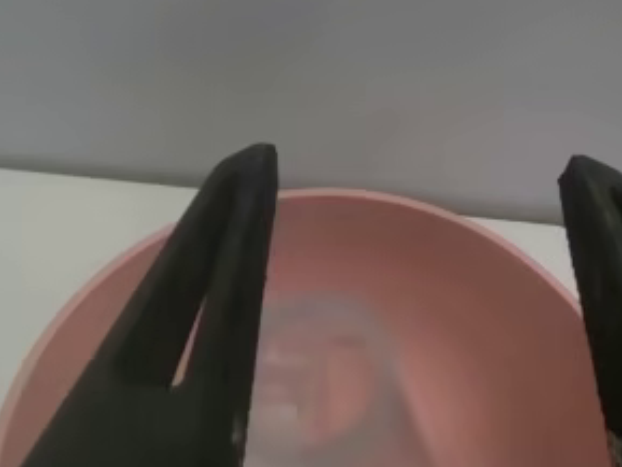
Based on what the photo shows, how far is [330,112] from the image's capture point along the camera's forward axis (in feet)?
0.881

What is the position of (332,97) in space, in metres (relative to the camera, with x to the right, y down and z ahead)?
(0.009, -0.051, 0.263)

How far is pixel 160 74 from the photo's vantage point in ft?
0.870

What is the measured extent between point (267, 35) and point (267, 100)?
0.097 feet

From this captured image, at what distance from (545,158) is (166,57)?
15.2cm

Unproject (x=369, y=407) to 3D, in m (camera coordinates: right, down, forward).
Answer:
(0.019, 0.056, 0.228)

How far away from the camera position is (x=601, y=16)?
22.2 centimetres

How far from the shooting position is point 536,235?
11.56 inches

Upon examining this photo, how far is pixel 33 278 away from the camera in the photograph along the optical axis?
0.903 ft

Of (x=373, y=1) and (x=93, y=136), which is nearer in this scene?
(x=373, y=1)

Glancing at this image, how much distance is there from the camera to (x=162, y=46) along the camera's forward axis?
0.837ft

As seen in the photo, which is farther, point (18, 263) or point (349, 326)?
point (18, 263)

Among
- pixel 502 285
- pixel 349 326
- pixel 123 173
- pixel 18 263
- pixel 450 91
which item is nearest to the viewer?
pixel 502 285

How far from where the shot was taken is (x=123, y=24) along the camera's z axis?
25.0cm

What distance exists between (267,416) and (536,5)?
6.24 inches

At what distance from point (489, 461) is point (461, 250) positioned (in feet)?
0.214

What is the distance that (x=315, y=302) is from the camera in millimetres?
225

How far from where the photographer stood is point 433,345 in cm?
22.2

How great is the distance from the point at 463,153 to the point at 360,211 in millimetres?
86

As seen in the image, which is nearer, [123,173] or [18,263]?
[18,263]

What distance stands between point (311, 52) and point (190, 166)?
3.24 inches

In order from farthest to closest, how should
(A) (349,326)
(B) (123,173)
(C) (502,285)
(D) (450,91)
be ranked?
(B) (123,173)
(D) (450,91)
(A) (349,326)
(C) (502,285)

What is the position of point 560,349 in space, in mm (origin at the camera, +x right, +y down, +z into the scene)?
(69, 32, 189)
